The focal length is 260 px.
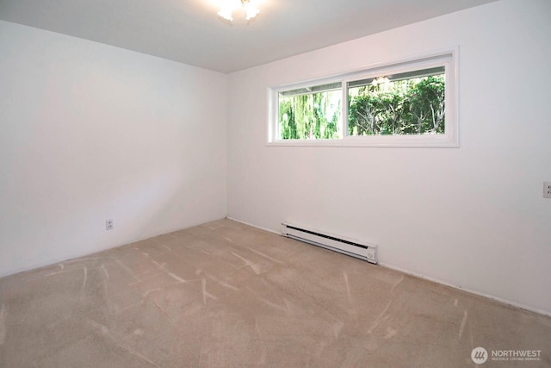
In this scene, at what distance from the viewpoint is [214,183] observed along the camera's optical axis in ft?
14.0

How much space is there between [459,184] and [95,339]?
297 cm

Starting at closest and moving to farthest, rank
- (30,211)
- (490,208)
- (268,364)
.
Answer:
1. (268,364)
2. (490,208)
3. (30,211)

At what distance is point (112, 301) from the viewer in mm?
2096

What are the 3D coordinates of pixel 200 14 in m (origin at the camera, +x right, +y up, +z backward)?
(-0.65, 1.46, -2.27)

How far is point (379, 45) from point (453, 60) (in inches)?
27.5

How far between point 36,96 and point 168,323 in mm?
2537

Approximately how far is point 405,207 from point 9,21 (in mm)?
4057

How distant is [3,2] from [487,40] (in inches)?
152

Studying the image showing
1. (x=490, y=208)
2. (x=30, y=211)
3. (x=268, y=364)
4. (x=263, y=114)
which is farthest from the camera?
(x=263, y=114)

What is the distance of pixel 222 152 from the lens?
432 centimetres

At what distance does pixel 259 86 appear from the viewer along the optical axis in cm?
382

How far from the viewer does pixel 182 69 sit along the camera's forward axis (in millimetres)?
3703

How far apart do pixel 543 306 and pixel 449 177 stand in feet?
3.71

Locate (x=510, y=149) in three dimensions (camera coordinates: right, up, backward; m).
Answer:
(1.82, 0.27, -2.04)

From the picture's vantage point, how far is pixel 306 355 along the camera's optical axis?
62.1 inches

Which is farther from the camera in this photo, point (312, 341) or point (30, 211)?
point (30, 211)

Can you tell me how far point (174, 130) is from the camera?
3682 mm

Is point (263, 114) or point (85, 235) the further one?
point (263, 114)

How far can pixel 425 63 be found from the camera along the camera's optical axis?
246 cm

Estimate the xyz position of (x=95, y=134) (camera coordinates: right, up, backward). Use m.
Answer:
(-2.02, 0.56, -2.97)

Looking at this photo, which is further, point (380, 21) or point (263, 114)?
point (263, 114)

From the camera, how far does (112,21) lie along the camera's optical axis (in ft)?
7.91
